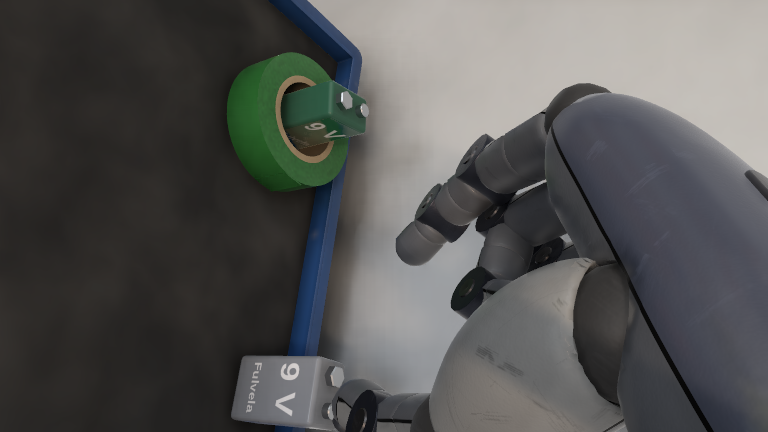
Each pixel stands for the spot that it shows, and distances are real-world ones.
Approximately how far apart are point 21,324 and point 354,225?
0.172m

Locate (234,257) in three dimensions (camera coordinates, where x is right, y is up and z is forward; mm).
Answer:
(-64, -18, 264)

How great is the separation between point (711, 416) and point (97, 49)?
0.223 metres

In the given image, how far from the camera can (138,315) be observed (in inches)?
8.82

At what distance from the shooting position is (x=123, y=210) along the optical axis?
0.224 metres

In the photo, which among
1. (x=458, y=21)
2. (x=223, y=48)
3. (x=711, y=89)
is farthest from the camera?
(x=458, y=21)

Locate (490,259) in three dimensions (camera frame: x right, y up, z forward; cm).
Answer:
(3.0, -1.2, 17.2)

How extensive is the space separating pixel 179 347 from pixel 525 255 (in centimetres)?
13.9

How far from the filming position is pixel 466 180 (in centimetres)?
18.0

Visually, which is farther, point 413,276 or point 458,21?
point 458,21

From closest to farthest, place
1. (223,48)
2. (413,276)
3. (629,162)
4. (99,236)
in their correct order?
(629,162) < (99,236) < (223,48) < (413,276)

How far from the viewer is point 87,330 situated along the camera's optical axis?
8.18 inches

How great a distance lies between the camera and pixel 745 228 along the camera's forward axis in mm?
87

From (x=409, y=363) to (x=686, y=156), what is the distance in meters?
0.197

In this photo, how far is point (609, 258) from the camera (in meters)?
0.099

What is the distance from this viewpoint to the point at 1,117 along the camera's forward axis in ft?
0.634

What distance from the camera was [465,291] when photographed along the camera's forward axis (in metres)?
0.169

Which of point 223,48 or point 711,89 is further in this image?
point 223,48

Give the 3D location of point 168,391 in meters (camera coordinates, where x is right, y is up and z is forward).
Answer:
(-0.080, -0.065, 0.230)

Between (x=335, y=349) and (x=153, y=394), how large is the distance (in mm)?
101

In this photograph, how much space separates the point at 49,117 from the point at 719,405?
20.9 centimetres

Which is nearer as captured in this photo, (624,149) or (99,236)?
(624,149)

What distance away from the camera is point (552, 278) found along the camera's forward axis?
0.101 meters
